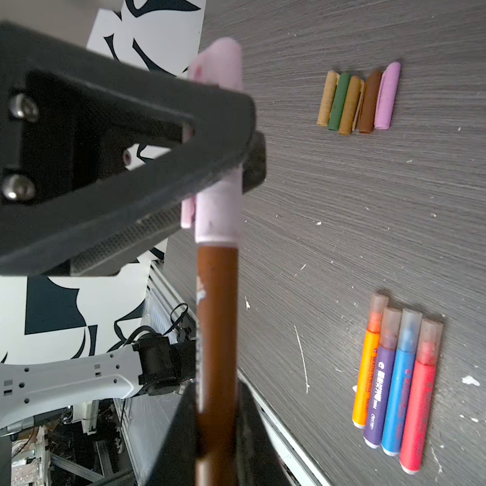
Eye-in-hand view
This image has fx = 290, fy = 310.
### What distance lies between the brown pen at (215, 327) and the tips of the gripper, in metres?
0.031 m

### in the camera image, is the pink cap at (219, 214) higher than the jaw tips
yes

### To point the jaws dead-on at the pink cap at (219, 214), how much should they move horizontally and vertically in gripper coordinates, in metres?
0.001 m right, then 0.055 m up

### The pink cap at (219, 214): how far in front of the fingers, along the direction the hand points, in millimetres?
12 mm

